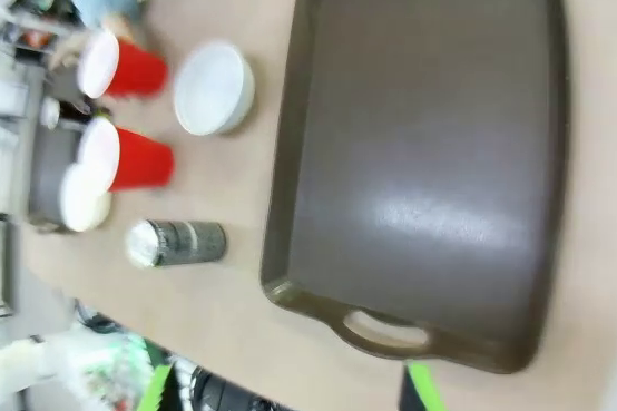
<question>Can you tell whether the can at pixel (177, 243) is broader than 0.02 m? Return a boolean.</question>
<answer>True</answer>
